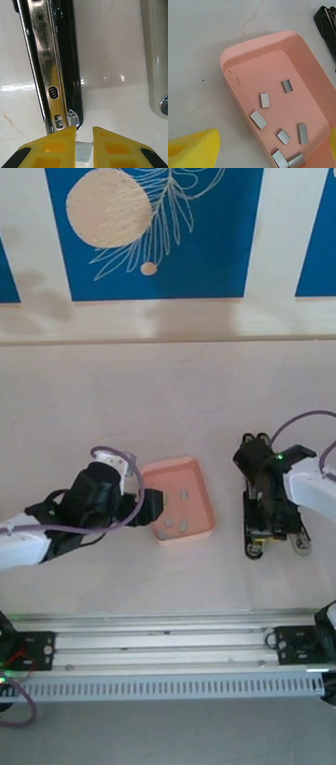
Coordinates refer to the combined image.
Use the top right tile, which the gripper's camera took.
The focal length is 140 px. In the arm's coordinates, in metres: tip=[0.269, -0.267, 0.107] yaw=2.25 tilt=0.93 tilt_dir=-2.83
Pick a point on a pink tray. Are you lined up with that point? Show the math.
Pink tray: at (248, 45)
Going straight down, the gripper lands at: (244, 137)
Gap right in the image: about -0.011 m (measured in the arm's xy plane; from this camera angle, the point appears right of the landing spot)
Gap up in the image: about 0.107 m
Image right, in the arm's axes = (cos(yaw), sin(yaw)) = (cos(2.25), sin(2.25)) = (-0.628, 0.778)
Image up, in the arm's axes = (-sin(yaw), cos(yaw)) = (-0.778, -0.628)
Move = gap right * image right + gap up * image up = -0.011 * (-0.628, 0.778) + 0.107 * (-0.778, -0.628) = (-0.076, -0.076) m
Goal = tip + move = (0.269, -0.267) + (-0.076, -0.076) = (0.193, -0.343) m
Length of the move = sqrt((-0.076)^2 + (-0.076)^2) = 0.107 m
Lined up (within 0.02 m)? 0.107 >= 0.02, so no
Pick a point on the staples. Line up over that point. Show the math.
Staples: at (260, 120)
Going straight down, the gripper lands at: (244, 137)
Gap right in the image: about 0.018 m
Gap up in the image: about 0.021 m
Image right, in the arm's axes = (cos(yaw), sin(yaw)) = (cos(2.25), sin(2.25)) = (-0.628, 0.778)
Image up, in the arm's axes = (-sin(yaw), cos(yaw)) = (-0.778, -0.628)
Move = gap right * image right + gap up * image up = 0.018 * (-0.628, 0.778) + 0.021 * (-0.778, -0.628) = (-0.028, 0.001) m
Goal = tip + move = (0.269, -0.267) + (-0.028, 0.001) = (0.241, -0.266) m
Length of the move = sqrt((-0.028)^2 + 0.001^2) = 0.028 m
Lined up to begin with (within 0.02 m)? 0.028 >= 0.02, so no
